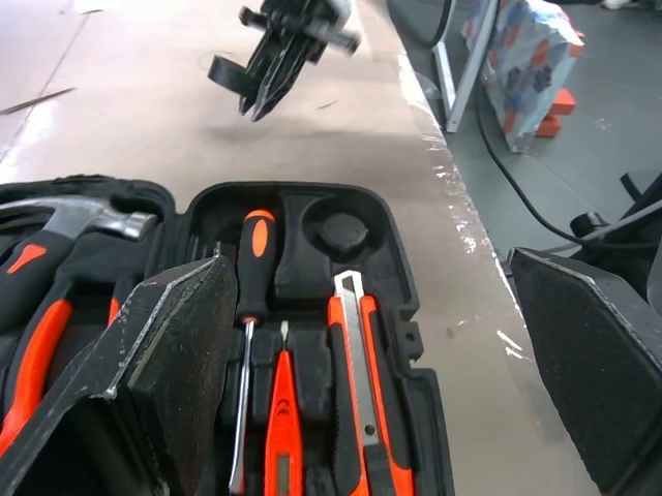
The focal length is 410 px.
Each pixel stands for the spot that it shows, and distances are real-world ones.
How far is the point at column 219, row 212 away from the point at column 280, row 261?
Roughly 6.0 centimeters
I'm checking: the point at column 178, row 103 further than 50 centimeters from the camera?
Nope
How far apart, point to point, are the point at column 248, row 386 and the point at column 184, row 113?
Roughly 25.8 centimeters
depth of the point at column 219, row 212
Roughly 28.1 centimeters
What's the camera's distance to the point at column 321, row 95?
Roughly 40.2 centimeters
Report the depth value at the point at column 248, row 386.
Roughly 20.9 centimeters
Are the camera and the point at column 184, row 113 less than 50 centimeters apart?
Yep
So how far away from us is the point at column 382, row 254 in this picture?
Roughly 26.8 centimeters
